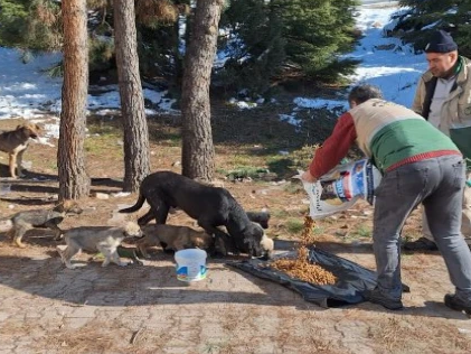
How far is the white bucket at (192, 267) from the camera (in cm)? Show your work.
Edges: (190, 248), (190, 282)
Actual size ≈ 30.1 cm
Size in pixels = 282 - 248 = 34 px
Focal length ≈ 570 px
Depth = focal length × actual size / size in pixels = 570 × 30.1 / 34 = 504.6 cm
